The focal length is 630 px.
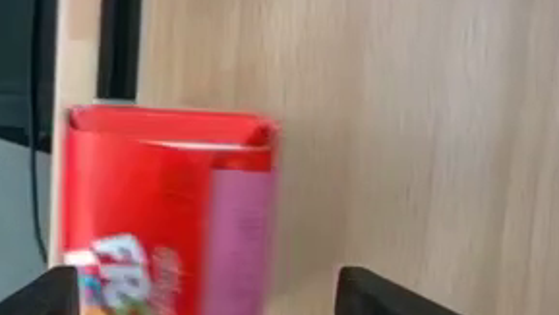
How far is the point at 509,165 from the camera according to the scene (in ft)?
0.782

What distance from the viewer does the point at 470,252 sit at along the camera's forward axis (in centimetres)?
24.0

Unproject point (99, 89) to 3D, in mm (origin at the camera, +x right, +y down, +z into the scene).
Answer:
(-72, -27, 243)

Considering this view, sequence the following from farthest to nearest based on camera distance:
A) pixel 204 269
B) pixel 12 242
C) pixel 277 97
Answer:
1. pixel 12 242
2. pixel 277 97
3. pixel 204 269

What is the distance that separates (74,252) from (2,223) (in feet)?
3.508

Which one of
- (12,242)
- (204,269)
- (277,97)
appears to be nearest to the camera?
(204,269)

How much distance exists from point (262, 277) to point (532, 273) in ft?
0.526

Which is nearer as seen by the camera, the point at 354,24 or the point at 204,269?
the point at 204,269

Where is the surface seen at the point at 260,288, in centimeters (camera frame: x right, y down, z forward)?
(-0.4, 2.3, 11.2)

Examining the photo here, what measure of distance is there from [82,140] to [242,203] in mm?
30

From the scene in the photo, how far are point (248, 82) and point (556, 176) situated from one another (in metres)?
0.112

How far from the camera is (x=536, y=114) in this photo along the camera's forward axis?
0.779 ft

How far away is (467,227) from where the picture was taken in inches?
9.41

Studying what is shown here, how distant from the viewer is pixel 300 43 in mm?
229

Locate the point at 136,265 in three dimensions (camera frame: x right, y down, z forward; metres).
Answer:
(-0.025, 0.019, 0.107)

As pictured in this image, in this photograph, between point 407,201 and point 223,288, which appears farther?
point 407,201

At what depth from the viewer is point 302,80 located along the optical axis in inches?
9.05

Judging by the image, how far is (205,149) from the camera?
4.17 inches

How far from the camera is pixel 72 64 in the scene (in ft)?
0.806

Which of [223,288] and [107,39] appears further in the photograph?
[107,39]

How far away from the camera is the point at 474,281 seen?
0.791 ft

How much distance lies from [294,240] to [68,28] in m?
0.122

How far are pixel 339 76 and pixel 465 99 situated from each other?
44mm
